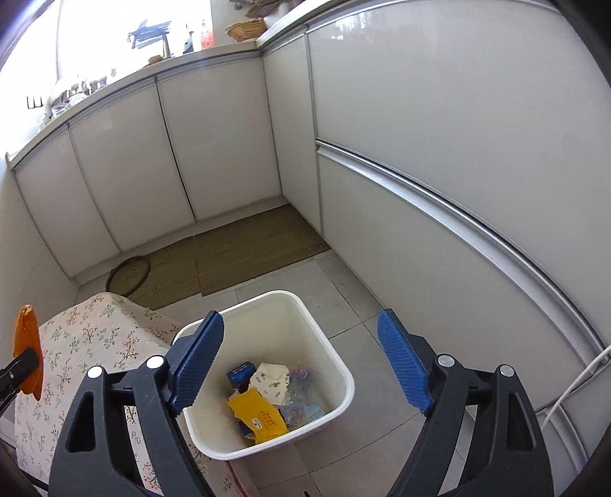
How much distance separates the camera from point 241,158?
879 mm

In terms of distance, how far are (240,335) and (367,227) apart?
336 mm

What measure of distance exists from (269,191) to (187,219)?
0.380m

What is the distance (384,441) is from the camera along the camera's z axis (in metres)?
0.362

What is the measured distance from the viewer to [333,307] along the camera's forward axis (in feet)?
2.169

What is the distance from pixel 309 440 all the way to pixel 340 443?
0.065 metres

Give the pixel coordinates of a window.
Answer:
(113,46)

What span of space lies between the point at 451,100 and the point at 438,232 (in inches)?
7.46

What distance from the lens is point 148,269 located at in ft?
2.855

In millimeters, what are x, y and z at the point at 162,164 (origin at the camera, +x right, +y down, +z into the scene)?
(-528, -336, 746)

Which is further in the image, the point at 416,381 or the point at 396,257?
the point at 396,257

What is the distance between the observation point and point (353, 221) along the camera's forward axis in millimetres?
551

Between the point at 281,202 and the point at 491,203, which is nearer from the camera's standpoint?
the point at 491,203

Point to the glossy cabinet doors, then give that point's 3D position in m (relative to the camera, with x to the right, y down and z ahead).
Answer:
[458, 114], at (0.188, -0.165, 0.198)

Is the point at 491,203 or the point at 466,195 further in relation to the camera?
the point at 466,195

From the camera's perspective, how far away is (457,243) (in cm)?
27.7

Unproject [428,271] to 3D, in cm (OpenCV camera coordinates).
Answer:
(21.4, 3.1, 35.5)

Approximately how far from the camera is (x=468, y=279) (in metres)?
0.274

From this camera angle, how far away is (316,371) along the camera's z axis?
428mm
